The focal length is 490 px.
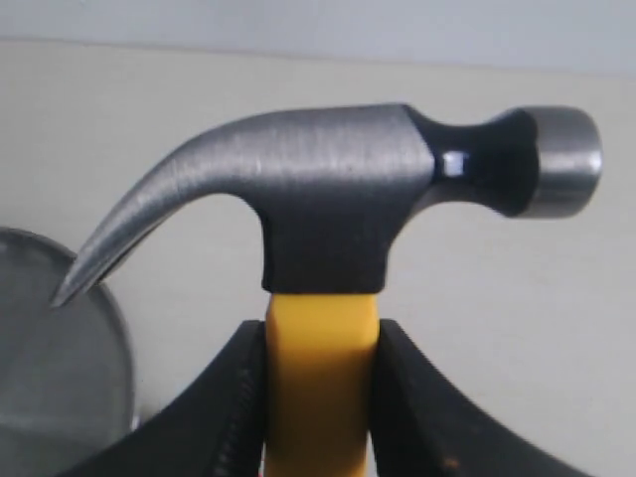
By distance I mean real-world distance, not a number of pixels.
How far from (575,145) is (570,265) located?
11.21 inches

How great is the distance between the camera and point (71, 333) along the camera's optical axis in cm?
35.6

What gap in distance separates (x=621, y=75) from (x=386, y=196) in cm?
38.2

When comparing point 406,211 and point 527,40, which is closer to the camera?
point 406,211

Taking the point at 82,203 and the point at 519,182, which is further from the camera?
the point at 82,203

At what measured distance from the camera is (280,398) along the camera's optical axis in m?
0.107

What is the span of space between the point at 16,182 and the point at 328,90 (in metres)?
0.272

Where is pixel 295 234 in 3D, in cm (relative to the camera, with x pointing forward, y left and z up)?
(10.0, 0.4, -0.3)

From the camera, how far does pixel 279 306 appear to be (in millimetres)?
105

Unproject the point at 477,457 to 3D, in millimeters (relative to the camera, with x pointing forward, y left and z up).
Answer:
(65, -21, -32)

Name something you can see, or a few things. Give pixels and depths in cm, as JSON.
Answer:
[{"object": "hammer", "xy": [338, 190], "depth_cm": 9.7}, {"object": "plate", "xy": [50, 398], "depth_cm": 34.3}]

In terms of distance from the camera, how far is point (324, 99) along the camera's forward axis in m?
0.411

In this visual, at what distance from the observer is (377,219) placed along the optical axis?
99 millimetres

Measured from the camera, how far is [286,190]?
0.318 feet

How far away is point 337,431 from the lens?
0.108 meters

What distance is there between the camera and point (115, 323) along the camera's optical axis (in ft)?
1.127

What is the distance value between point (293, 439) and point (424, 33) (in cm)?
34.8
